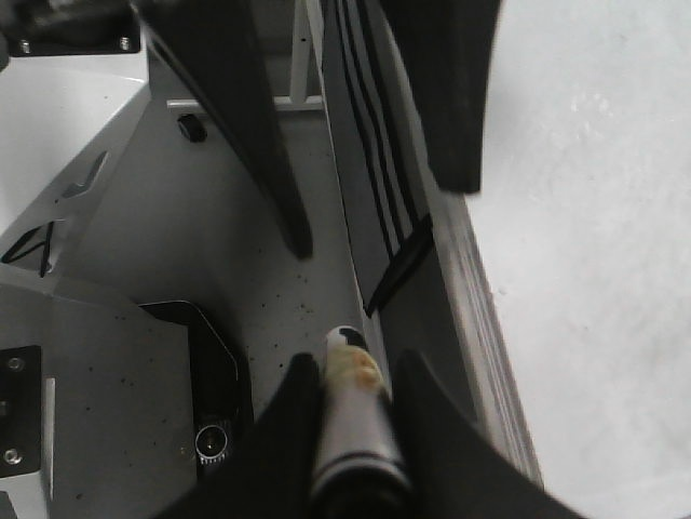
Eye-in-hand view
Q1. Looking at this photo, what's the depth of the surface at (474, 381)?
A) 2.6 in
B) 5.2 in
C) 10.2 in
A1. C) 10.2 in

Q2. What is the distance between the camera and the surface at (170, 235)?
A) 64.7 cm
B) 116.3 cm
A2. B) 116.3 cm

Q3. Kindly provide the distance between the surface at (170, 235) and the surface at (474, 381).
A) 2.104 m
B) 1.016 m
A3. B) 1.016 m

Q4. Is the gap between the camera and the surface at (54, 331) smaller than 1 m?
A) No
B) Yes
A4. B) Yes

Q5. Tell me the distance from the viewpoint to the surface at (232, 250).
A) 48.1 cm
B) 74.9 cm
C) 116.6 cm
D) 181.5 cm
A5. C) 116.6 cm

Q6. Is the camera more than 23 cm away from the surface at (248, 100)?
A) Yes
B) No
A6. B) No

